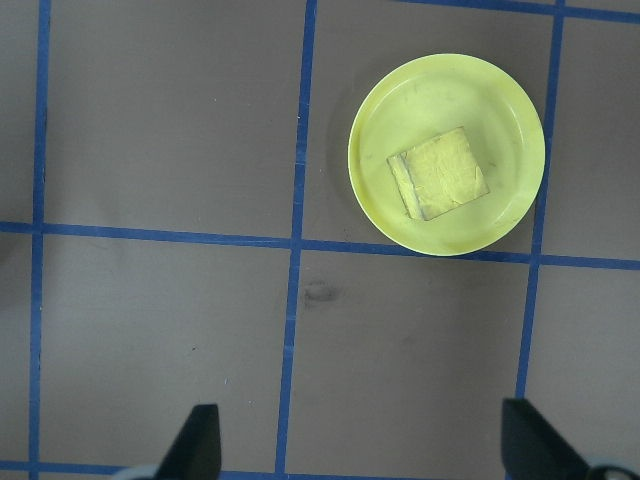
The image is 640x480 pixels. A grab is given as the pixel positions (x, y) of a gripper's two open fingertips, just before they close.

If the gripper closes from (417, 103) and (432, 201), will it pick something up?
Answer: No

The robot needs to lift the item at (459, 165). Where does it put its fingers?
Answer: [[388, 197], [477, 155]]

